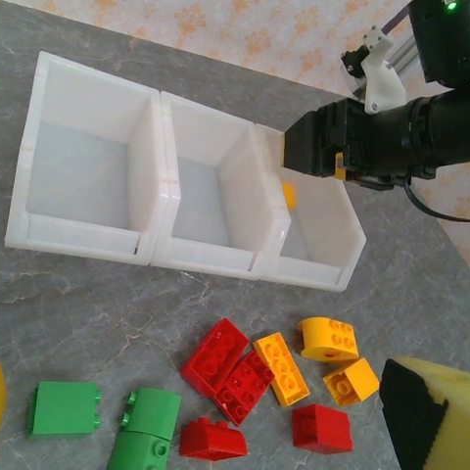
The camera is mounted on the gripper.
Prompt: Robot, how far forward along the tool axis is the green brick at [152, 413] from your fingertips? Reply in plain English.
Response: Roughly 12.5 centimeters.

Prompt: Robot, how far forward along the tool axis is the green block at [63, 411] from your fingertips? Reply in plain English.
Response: Roughly 10.4 centimeters.

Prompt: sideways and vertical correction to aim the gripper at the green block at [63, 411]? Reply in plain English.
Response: Roughly 8.2 centimeters to the left and 13.9 centimeters down.

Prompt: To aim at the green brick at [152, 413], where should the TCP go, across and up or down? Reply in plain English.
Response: Translate 2.7 centimeters to the left and 16.5 centimeters down.

